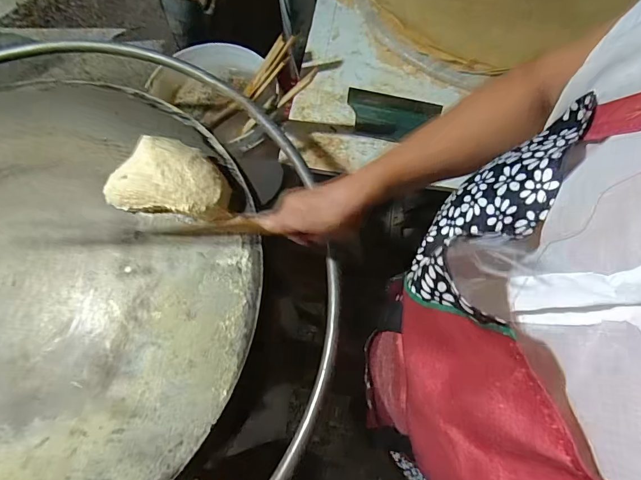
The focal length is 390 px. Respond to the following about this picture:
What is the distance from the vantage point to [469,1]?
34.95 inches

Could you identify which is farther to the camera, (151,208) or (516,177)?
(151,208)

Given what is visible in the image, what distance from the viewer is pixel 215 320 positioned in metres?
0.48

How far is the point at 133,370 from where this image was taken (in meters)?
0.46

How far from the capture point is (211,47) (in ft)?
2.89

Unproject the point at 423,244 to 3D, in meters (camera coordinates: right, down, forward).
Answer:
(0.070, 0.003, 0.266)

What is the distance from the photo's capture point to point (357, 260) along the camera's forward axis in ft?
4.30

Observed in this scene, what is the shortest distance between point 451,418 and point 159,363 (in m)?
0.37

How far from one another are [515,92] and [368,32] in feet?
2.07

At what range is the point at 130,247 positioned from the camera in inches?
20.10

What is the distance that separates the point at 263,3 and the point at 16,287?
1.35m

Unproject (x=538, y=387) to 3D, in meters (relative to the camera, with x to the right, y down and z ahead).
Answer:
(0.088, 0.060, 0.158)

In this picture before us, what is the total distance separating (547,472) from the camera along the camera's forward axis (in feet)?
0.53

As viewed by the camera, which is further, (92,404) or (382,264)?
(382,264)

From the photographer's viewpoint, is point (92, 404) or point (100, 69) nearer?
point (92, 404)

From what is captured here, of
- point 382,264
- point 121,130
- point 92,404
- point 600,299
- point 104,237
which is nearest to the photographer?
point 600,299

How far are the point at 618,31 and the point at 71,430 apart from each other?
59.8 centimetres

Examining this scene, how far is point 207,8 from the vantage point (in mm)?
1207

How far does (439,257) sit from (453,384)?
67 mm

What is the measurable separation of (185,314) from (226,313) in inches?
1.94

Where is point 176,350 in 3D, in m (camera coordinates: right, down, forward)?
(-0.170, 0.131, 0.467)

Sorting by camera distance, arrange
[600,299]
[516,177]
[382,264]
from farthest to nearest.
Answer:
[382,264], [516,177], [600,299]

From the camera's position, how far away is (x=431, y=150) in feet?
1.27
